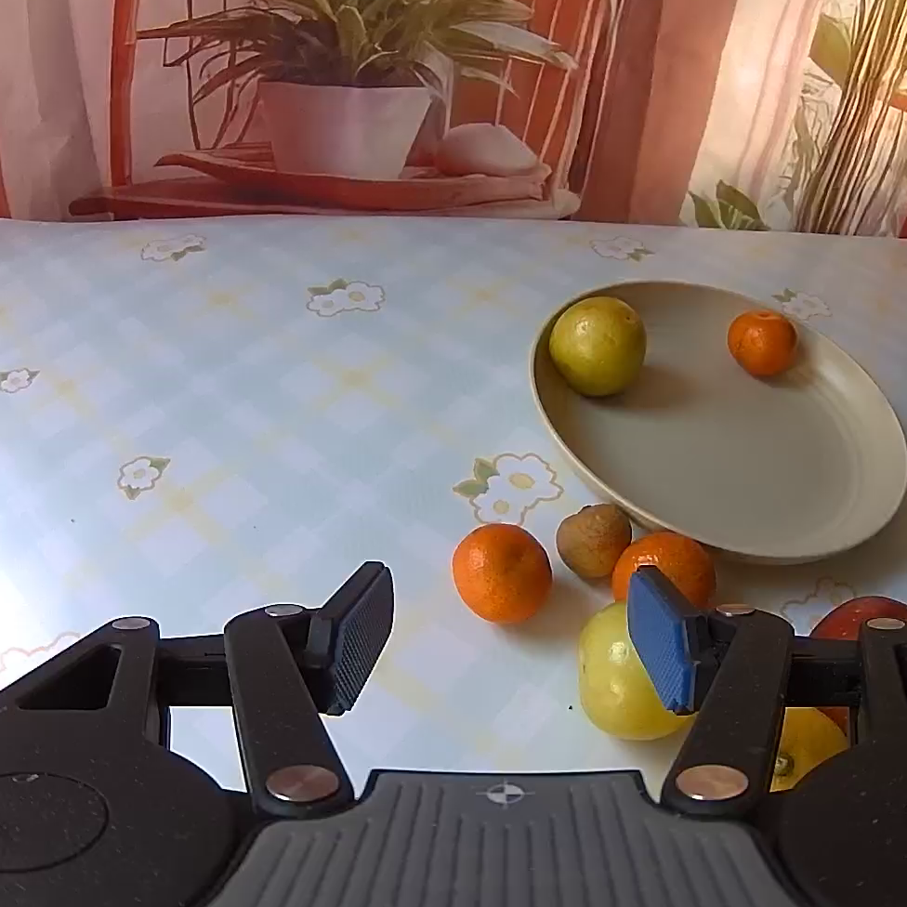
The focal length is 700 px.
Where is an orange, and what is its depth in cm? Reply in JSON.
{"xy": [502, 567], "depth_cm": 23.0}
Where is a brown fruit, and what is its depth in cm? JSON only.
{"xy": [590, 538], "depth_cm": 25.5}
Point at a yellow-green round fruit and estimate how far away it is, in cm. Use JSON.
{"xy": [595, 345], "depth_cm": 32.0}
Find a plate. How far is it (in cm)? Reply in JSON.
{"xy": [791, 466], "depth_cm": 32.3}
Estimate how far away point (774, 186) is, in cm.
64.9
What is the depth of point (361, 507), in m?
0.280
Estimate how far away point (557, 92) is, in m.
0.540
